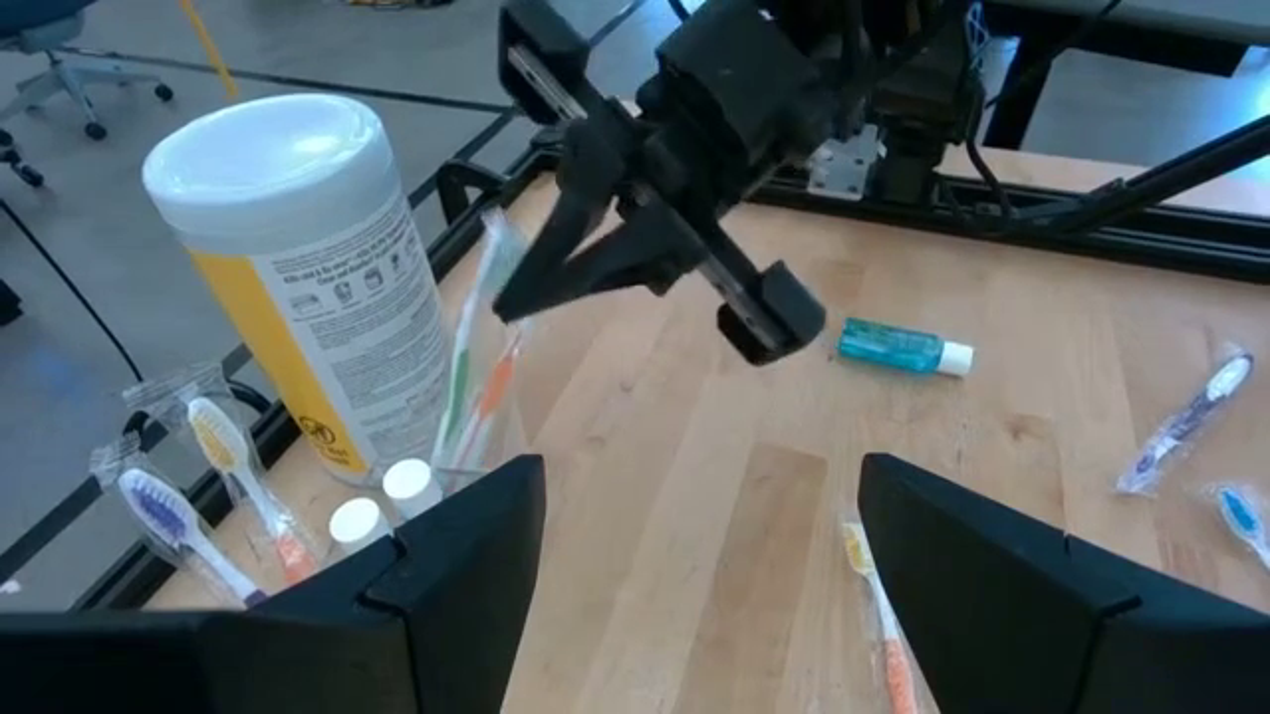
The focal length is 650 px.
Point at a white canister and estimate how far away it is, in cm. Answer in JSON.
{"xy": [270, 177], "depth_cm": 27.3}
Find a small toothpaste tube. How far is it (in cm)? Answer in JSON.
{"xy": [888, 346], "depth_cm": 45.6}
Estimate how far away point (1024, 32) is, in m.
0.807
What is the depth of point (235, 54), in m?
3.277
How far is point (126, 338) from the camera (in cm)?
180.8
